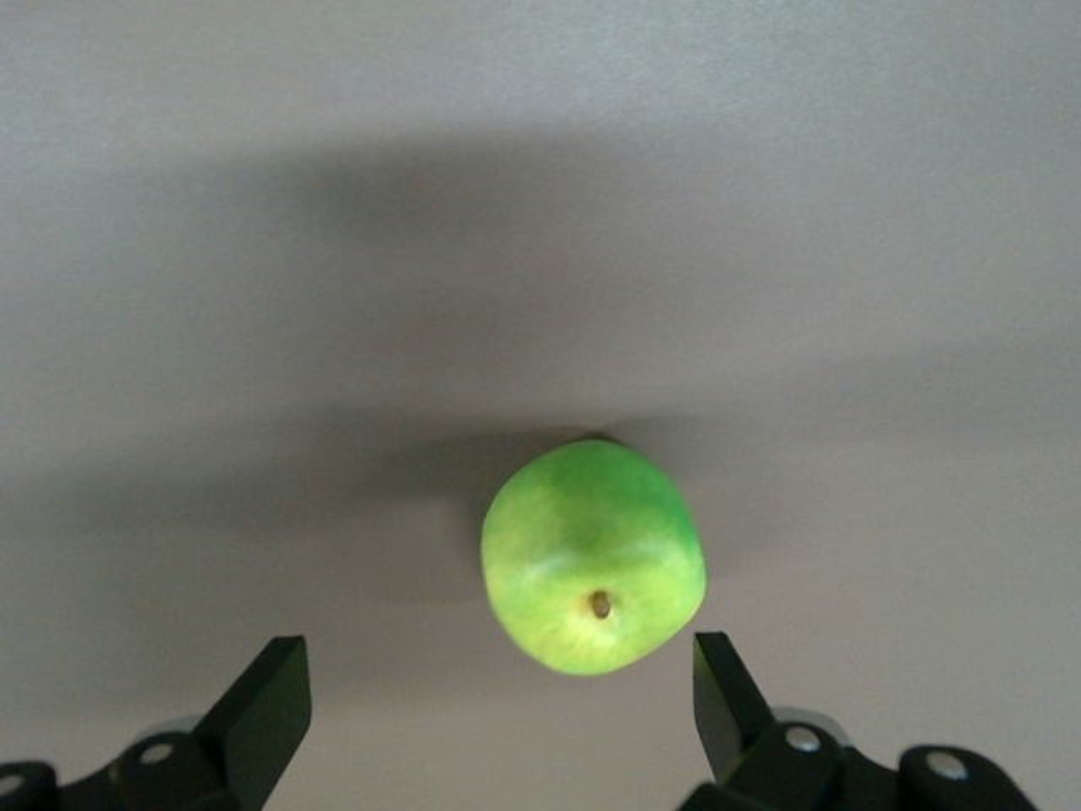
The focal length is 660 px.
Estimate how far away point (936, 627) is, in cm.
30.7
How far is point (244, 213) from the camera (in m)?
0.232
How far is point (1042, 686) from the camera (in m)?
0.322
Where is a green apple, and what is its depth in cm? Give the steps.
Location: (592, 549)
Endpoints: (539, 457), (640, 658)
Size in the image = sqrt((640 - 539)^2 + (658 - 457)^2) = 225 px
Real size: about 8.1 cm
Distance from the camera = focal length * real size / size in the image = 660 * 8.1 / 225 = 23.8 cm
